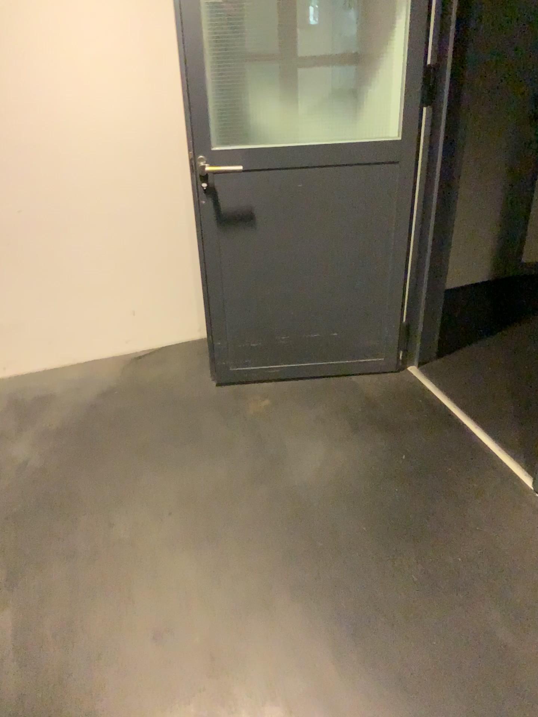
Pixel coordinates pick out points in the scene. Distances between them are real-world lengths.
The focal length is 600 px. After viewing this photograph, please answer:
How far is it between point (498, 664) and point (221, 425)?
4.39 feet

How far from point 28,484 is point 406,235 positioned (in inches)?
70.2

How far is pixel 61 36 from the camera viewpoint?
2.35m

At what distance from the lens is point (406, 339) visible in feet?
9.12

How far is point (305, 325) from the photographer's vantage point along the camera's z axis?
2629mm

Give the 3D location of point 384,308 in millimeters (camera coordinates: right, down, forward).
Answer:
(514, -189, 2641)

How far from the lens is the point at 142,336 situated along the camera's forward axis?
3.06m

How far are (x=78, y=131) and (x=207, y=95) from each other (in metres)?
0.68

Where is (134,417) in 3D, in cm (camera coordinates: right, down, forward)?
(-58, 29, 259)

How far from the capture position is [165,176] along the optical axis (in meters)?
2.74

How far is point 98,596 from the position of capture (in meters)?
1.79

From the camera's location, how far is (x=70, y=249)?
9.00 ft

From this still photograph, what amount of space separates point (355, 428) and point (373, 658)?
0.99 metres

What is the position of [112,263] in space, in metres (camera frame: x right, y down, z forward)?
(-0.74, -0.42, 2.84)

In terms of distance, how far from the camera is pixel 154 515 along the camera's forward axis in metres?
2.08

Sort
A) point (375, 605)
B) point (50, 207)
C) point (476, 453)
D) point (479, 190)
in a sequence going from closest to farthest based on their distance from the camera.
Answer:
point (375, 605), point (476, 453), point (50, 207), point (479, 190)

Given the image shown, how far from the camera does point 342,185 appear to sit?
2.33 meters

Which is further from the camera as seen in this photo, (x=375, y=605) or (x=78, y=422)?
(x=78, y=422)

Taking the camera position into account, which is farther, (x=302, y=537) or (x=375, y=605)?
(x=302, y=537)

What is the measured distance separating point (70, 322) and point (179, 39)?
4.67 feet

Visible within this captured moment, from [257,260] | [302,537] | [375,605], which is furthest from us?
[257,260]

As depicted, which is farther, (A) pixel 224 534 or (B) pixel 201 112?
(B) pixel 201 112

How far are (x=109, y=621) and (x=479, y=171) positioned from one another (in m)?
2.86
